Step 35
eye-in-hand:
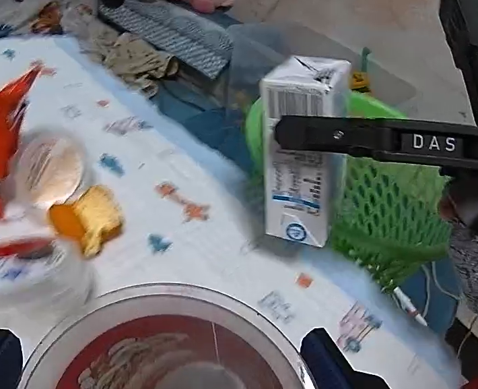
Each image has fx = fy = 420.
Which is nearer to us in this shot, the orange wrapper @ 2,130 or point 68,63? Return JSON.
{"value": "orange wrapper @ 2,130"}
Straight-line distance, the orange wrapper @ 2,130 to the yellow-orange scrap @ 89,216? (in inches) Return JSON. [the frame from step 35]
{"value_in": 3.4}
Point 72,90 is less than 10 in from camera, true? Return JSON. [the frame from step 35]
{"value": false}
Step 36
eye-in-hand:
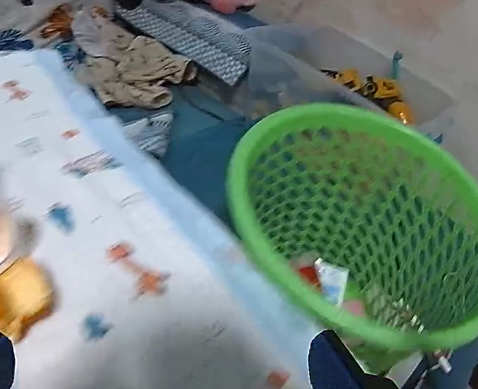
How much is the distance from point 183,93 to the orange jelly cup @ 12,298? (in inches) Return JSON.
{"value_in": 37.4}
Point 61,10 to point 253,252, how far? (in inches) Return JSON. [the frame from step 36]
{"value_in": 41.8}
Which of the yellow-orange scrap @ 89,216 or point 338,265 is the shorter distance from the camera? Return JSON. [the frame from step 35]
{"value": "yellow-orange scrap @ 89,216"}
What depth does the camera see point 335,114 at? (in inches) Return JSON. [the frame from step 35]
{"value_in": 8.9}
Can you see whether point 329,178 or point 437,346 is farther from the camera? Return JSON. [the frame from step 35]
{"value": "point 437,346"}
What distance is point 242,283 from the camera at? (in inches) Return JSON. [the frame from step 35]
{"value_in": 11.7}
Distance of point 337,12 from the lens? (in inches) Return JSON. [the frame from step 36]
{"value_in": 39.7}
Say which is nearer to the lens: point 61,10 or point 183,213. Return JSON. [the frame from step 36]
{"value": "point 183,213"}
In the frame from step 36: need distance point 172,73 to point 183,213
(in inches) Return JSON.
{"value_in": 33.1}
